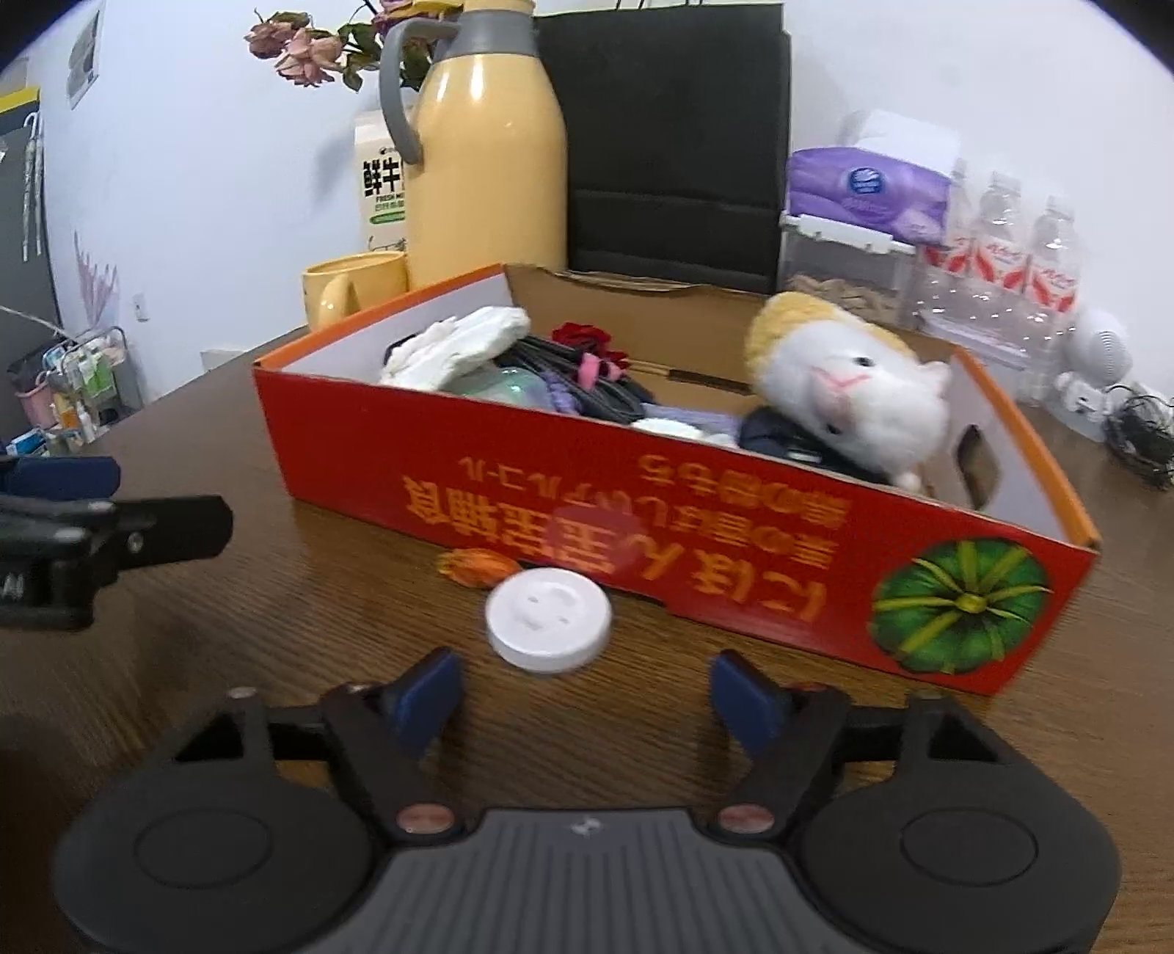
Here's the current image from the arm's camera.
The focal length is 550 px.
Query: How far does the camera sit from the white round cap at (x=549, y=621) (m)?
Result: Close to 0.172 m.
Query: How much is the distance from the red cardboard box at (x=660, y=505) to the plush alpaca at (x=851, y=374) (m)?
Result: Somewhere around 0.083 m.
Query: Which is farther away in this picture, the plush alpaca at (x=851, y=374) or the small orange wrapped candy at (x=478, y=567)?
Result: That would be the small orange wrapped candy.
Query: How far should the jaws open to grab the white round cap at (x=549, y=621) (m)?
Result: Looks like 0.041 m.
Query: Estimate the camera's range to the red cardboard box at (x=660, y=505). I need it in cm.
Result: Around 15.8 cm.
